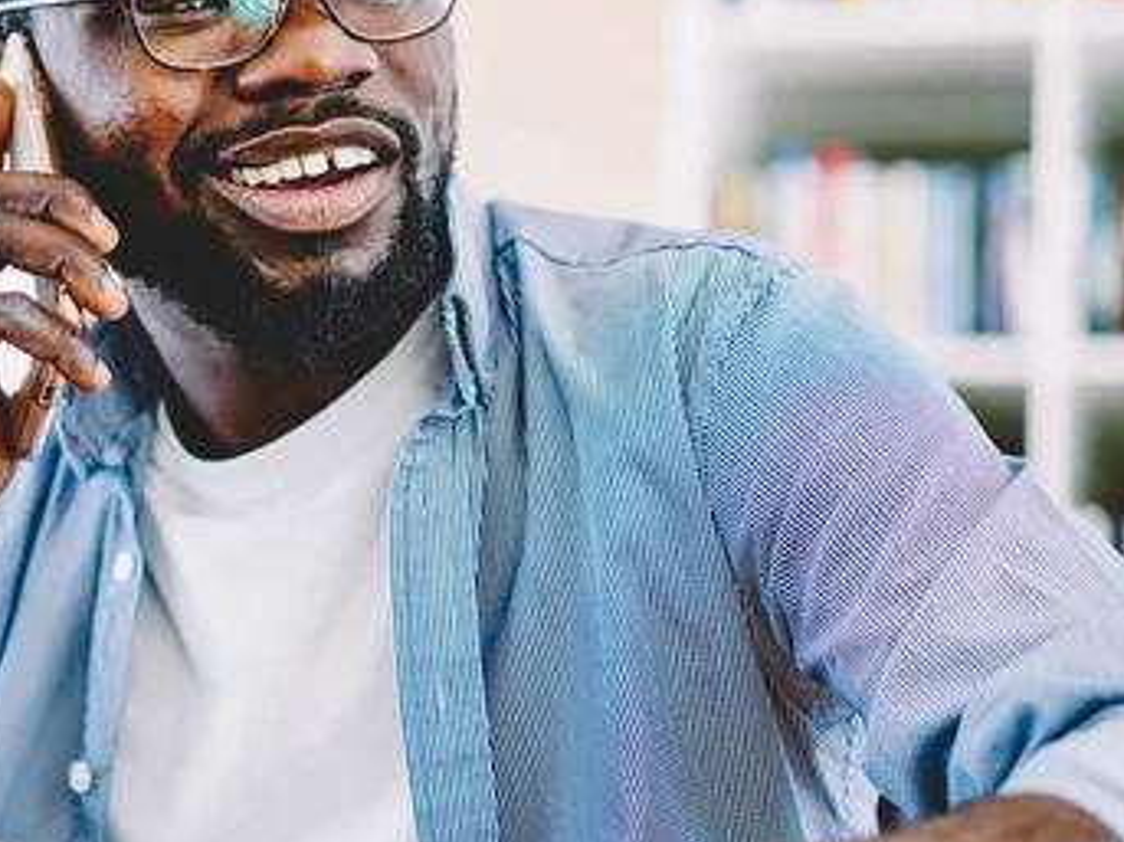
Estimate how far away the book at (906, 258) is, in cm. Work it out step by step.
Endpoints: (904, 161), (904, 336)
Actual span ≈ 21.4 cm
Span in pixels = 336 − 161 = 175 px
Focal length ≈ 1970 px
Depth = focal length × actual span / span in pixels = 1970 × 21.4 / 175 = 240.9 cm
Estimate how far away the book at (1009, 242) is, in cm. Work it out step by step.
Endpoints: (1010, 153), (1006, 333)
Actual span ≈ 21.7 cm
Span in pixels = √((1010 − 1006)² + (333 − 153)²) = 180 px
Depth = focal length × actual span / span in pixels = 1970 × 21.7 / 180 = 237.5 cm
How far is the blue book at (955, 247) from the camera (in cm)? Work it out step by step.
Endpoints: (953, 162), (952, 333)
Actual span ≈ 20.8 cm
Span in pixels = √((953 − 952)² + (333 − 162)²) = 171 px
Depth = focal length × actual span / span in pixels = 1970 × 20.8 / 171 = 239.6 cm
